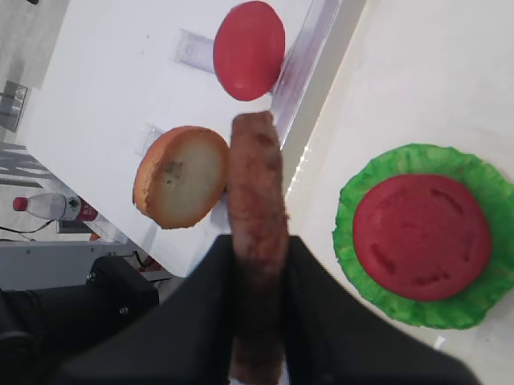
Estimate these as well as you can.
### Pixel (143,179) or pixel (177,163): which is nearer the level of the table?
pixel (177,163)

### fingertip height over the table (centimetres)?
about 20.2 centimetres

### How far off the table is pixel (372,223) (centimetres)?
about 3.5 centimetres

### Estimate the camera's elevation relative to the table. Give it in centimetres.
about 30.4 centimetres

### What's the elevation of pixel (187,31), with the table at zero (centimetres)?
about 0.0 centimetres

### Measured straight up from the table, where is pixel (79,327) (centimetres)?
about 5.9 centimetres

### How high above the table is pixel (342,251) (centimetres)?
about 3.0 centimetres

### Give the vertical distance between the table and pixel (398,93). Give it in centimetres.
about 0.0 centimetres

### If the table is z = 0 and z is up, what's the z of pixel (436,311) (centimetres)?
about 2.9 centimetres

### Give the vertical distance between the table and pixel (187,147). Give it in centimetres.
about 7.3 centimetres

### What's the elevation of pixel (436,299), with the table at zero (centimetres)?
about 3.6 centimetres

